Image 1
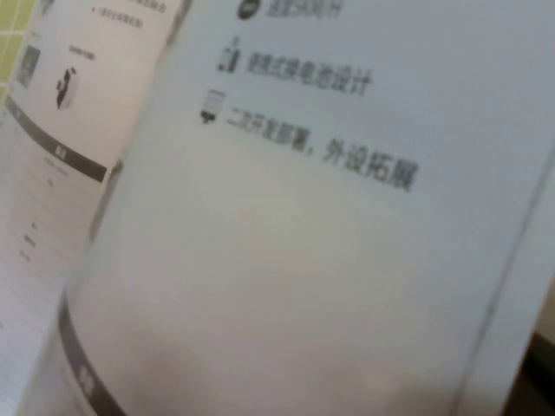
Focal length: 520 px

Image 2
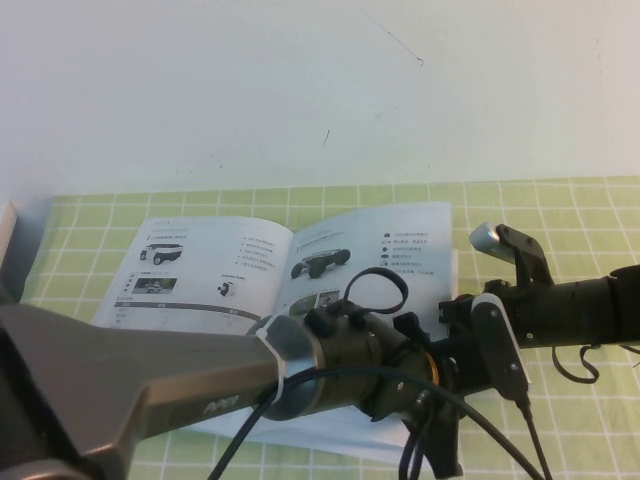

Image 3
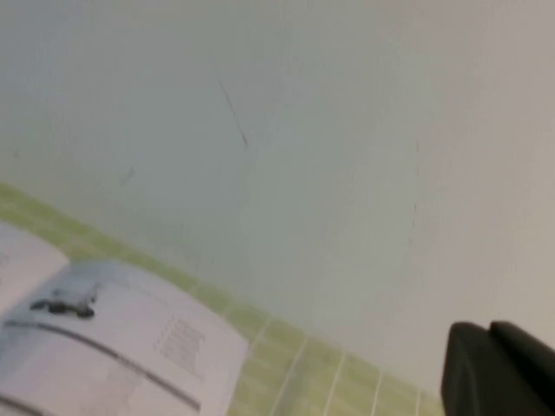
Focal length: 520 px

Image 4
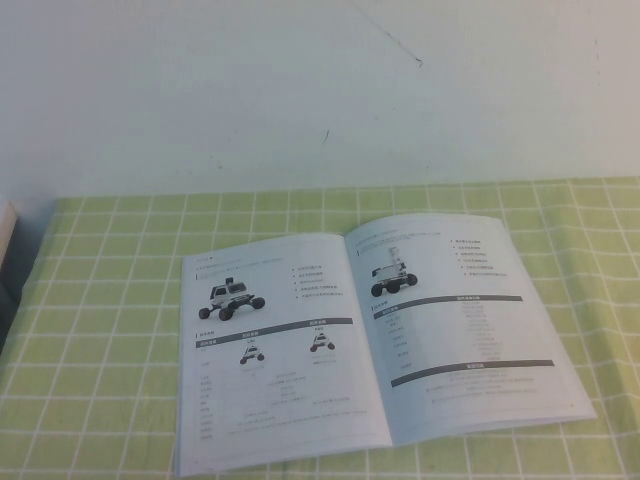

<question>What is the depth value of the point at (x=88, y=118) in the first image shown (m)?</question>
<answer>Somewhere near 0.243 m.</answer>
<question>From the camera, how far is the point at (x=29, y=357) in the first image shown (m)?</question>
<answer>I'd estimate 0.251 m.</answer>
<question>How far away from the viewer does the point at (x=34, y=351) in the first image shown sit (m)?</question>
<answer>0.248 m.</answer>
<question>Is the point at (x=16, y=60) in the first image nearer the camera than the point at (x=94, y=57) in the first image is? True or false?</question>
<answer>false</answer>
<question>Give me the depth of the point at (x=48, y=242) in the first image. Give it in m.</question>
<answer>Estimated at 0.253 m.</answer>
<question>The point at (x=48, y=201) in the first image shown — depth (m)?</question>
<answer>Roughly 0.258 m.</answer>
